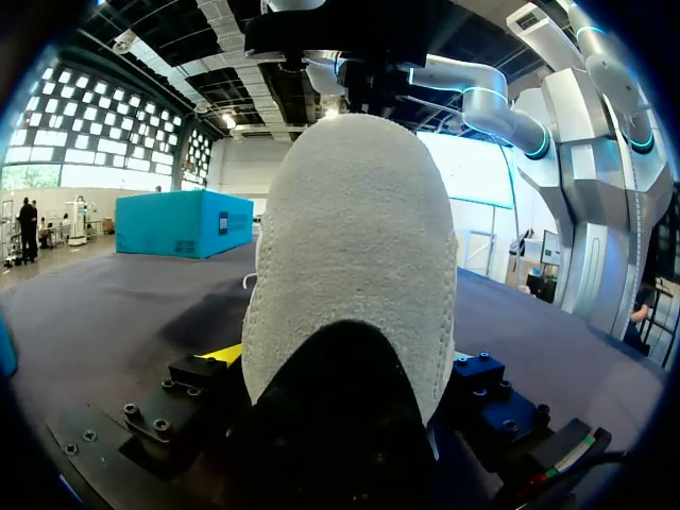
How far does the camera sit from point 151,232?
1.195ft

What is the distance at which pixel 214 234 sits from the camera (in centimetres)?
43.6

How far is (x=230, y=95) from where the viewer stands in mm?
3872

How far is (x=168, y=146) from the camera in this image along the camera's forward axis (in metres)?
4.197

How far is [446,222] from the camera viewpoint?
6.5cm

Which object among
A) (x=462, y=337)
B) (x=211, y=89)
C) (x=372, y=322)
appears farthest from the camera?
(x=211, y=89)

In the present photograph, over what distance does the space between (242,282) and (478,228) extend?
3489 millimetres

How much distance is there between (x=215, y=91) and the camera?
3.541 metres

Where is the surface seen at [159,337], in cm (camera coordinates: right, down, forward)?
(-13.8, 5.9, 12.5)

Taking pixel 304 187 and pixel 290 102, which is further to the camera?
pixel 290 102

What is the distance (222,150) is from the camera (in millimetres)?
5714

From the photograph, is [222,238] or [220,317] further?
[222,238]

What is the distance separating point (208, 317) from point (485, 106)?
64.0 cm

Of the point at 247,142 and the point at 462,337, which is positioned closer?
the point at 462,337

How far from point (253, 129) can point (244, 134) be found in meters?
0.487

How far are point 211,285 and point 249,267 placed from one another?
0.119m

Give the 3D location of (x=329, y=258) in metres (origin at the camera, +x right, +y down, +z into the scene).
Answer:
(-0.002, 0.000, 0.056)

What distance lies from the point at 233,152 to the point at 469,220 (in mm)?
6504

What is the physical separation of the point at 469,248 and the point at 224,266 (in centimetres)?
338.6

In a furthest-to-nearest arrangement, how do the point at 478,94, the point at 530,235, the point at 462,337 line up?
1. the point at 530,235
2. the point at 478,94
3. the point at 462,337

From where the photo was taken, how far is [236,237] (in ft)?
1.894

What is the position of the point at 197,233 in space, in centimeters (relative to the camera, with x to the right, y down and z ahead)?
(-27.7, -5.3, 37.8)

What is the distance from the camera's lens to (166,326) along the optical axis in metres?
0.142
